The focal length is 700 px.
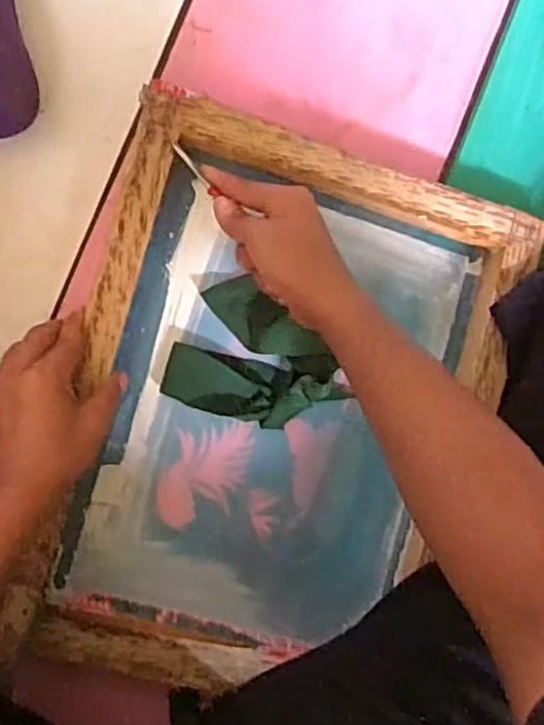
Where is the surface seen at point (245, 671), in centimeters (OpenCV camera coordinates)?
(-2.3, 25.8, 59.7)

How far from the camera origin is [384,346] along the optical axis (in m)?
0.470

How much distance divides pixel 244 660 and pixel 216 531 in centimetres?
10.8

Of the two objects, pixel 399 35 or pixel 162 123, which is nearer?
pixel 162 123

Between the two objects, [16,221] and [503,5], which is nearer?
[16,221]

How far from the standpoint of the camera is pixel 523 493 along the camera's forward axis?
42.0 cm

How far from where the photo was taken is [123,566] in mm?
602

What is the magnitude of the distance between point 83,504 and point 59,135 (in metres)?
0.319

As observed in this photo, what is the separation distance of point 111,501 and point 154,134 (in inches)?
12.28

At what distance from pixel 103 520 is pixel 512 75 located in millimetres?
556

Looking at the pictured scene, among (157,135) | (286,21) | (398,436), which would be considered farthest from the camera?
(286,21)

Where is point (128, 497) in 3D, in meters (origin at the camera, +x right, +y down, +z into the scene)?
(-0.125, 0.116, 0.605)

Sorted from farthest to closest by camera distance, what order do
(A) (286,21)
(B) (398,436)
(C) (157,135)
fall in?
(A) (286,21) > (C) (157,135) > (B) (398,436)

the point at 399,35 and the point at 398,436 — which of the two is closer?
the point at 398,436

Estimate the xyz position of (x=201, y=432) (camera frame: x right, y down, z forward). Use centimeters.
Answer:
(-6.3, 6.1, 61.8)

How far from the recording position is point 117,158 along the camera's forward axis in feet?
1.962

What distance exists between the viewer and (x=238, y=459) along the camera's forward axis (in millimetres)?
624

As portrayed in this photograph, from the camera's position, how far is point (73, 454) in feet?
1.696

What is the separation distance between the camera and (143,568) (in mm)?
605

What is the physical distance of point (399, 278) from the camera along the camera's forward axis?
2.113 feet

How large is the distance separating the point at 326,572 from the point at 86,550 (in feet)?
0.697

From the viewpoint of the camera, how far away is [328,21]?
63.3 centimetres

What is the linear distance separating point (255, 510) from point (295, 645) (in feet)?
0.394
